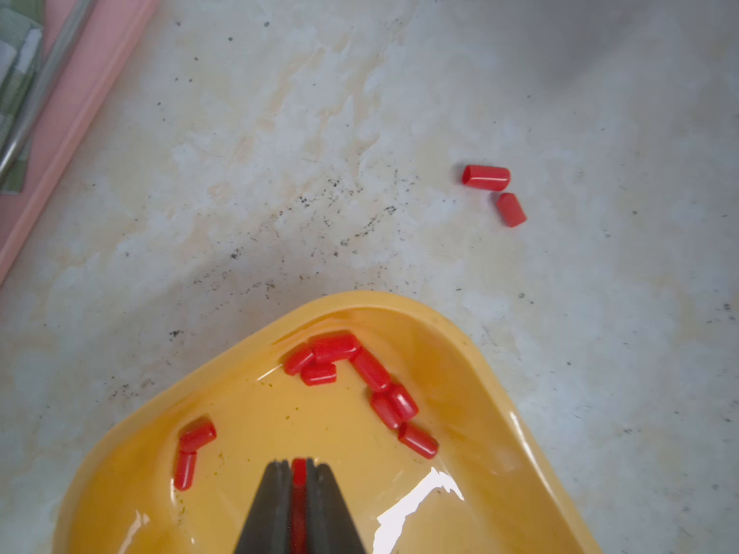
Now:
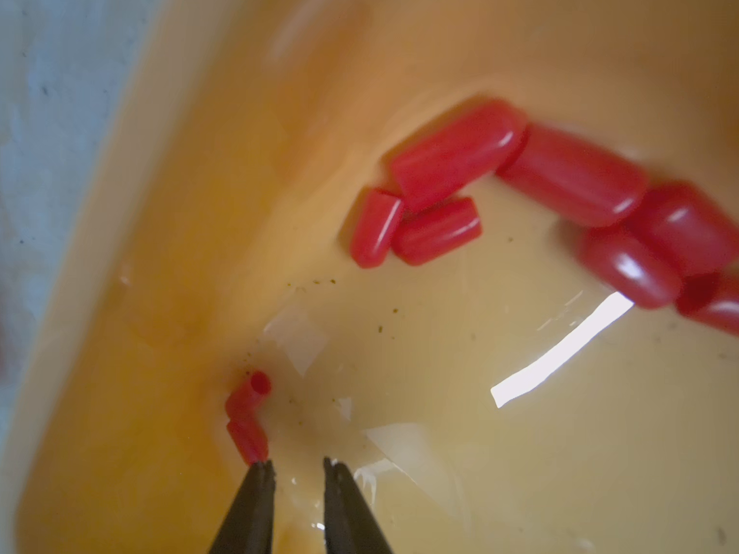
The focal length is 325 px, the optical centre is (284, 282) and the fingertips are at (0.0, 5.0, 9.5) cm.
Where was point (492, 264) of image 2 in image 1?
[339, 396]
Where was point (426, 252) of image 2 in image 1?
[313, 381]
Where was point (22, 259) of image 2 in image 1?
[34, 336]
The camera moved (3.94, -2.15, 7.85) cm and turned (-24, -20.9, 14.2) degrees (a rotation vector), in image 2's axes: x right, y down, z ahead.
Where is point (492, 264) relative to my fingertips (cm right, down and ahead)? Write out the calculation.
Match in image 1: (339, 396)
Lens distortion: small, but non-square pixels can throw off triangulation
Estimated depth ≈ 7.6 cm
Right of the camera = (x - centre x) × depth / focal length = (492 - 284) × 7.6 / 325 = 4.9 cm
Down from the camera = (y - centre y) × depth / focal length = (264 - 282) × 7.6 / 325 = -0.4 cm
Offset = (right, down, depth) - fingertips = (4.9, -0.4, 7.6) - (0.0, 5.0, 9.5) = (4.9, -5.4, -1.9) cm
Between the fingers? no
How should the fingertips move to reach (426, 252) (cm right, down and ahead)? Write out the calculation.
Match in image 1: (313, 381)
Lens distortion: small, but non-square pixels can throw off triangulation
Estimated depth ≈ 7.6 cm
Right of the camera = (x - centre x) × depth / focal length = (426 - 284) × 7.6 / 325 = 3.3 cm
Down from the camera = (y - centre y) × depth / focal length = (252 - 282) × 7.6 / 325 = -0.7 cm
Offset = (right, down, depth) - fingertips = (3.3, -0.7, 7.6) - (0.0, 5.0, 9.5) = (3.3, -5.7, -1.9) cm
Between the fingers? no
